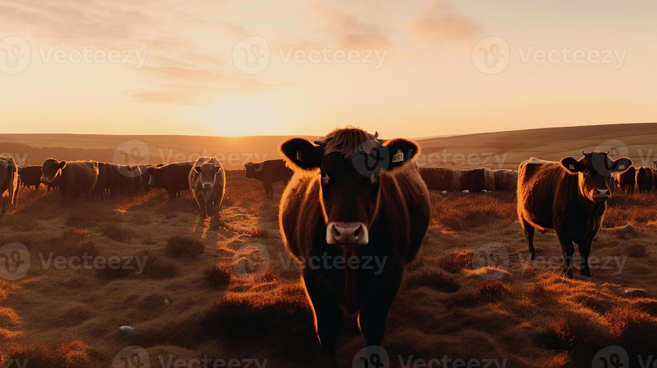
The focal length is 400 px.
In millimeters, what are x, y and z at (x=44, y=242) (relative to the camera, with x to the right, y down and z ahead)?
(-7278, 1499, 10728)

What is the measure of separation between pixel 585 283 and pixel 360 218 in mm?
5862

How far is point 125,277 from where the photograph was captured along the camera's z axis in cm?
884

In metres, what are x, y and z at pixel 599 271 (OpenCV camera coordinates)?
(5.60, 1.81, 8.15)

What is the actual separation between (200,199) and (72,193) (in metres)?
6.77

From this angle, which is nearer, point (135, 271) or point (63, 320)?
point (63, 320)

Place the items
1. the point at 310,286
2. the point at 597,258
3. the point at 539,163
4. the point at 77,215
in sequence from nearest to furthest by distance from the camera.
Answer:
the point at 310,286 < the point at 597,258 < the point at 539,163 < the point at 77,215

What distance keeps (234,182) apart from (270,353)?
23.6 meters

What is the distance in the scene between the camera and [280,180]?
2400 centimetres

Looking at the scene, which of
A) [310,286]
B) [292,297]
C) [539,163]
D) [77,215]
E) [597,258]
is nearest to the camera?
[310,286]

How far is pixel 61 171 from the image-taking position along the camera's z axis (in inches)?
711

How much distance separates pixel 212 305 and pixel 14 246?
7100 millimetres

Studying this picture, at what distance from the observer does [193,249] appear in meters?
10.6

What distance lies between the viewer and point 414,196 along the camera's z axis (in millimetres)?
5800

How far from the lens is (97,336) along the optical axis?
235 inches

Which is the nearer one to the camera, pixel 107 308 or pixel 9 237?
pixel 107 308

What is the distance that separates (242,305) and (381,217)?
305cm

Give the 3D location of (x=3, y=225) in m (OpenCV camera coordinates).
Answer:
(-9.91, 1.27, 12.80)

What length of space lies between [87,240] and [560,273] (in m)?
11.5

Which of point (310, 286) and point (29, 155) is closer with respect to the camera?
point (310, 286)

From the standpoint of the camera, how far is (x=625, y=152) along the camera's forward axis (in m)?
64.3

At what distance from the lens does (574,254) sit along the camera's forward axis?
390 inches

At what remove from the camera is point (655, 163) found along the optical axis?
2932 centimetres
